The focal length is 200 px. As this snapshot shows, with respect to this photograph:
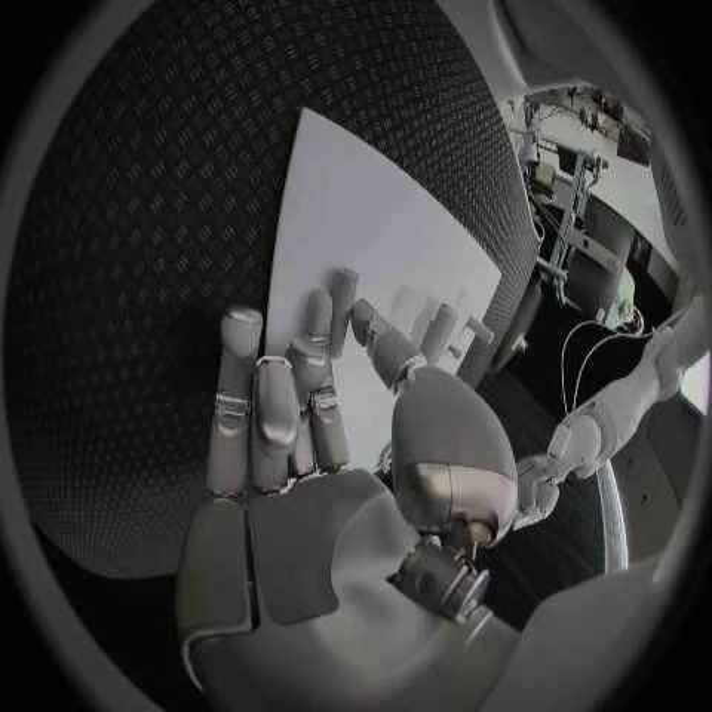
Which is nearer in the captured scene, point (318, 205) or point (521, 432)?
point (318, 205)

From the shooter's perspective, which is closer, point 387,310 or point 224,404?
point 224,404

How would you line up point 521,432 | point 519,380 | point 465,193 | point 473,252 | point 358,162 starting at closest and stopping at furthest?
1. point 358,162
2. point 465,193
3. point 473,252
4. point 521,432
5. point 519,380

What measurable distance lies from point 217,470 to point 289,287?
0.088m

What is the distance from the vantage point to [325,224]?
0.345 feet

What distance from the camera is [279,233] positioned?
94 mm

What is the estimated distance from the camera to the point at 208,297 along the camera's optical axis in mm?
92

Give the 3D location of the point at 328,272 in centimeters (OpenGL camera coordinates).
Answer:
(-1.4, 4.1, -12.1)

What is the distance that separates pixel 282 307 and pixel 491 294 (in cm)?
36.3

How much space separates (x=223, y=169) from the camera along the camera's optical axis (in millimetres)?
67

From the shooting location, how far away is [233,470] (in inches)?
2.98

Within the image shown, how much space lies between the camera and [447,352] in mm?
279

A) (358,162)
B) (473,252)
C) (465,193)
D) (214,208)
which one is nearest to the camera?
(214,208)

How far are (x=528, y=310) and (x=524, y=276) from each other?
3.080 ft

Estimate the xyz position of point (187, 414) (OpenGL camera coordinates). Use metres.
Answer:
(-0.118, -0.035, -0.112)

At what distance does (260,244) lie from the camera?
0.313 feet

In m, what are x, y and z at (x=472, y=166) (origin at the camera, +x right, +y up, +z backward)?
(0.121, 0.149, -0.142)

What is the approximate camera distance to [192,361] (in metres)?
0.100

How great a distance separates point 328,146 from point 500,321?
0.564 m

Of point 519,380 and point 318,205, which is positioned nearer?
point 318,205

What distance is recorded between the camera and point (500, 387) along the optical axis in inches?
69.54

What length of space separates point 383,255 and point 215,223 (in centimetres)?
11.0

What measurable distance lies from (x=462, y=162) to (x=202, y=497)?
370 millimetres
